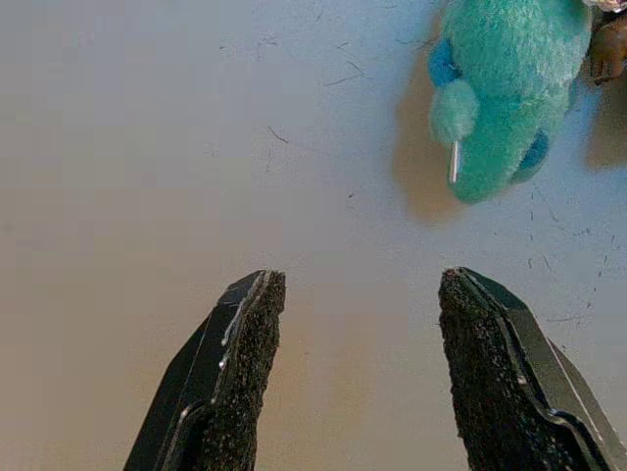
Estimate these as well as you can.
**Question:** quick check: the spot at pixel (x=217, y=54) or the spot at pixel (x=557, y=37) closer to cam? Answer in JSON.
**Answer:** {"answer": "spot at pixel (x=557, y=37)"}

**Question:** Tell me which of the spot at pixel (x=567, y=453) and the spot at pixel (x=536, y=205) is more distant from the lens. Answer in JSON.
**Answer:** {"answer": "spot at pixel (x=536, y=205)"}

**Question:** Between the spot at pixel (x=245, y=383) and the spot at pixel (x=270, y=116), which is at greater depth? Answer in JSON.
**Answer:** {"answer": "spot at pixel (x=270, y=116)"}

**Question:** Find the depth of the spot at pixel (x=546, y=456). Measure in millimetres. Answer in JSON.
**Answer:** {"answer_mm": 64}

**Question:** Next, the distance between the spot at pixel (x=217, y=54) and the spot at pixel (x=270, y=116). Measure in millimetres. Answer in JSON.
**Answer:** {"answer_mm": 34}

